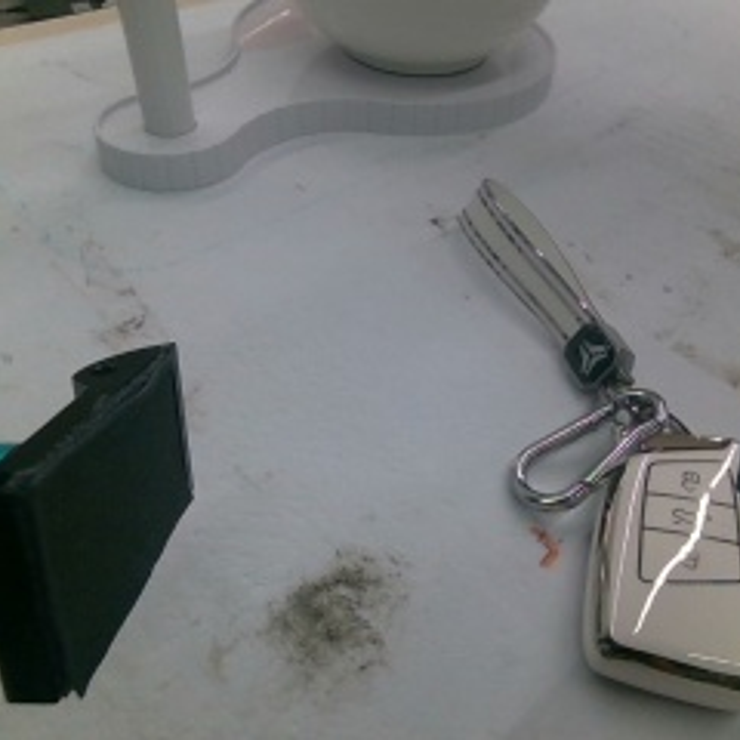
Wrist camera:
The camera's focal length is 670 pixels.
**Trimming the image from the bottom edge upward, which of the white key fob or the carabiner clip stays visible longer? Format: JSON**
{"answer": "the carabiner clip"}

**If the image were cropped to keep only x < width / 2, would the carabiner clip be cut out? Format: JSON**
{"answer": "yes"}

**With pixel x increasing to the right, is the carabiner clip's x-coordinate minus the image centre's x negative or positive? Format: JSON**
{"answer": "positive"}

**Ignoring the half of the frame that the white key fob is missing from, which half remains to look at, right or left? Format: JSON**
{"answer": "right"}

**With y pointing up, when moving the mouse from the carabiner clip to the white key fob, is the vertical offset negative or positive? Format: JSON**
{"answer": "negative"}

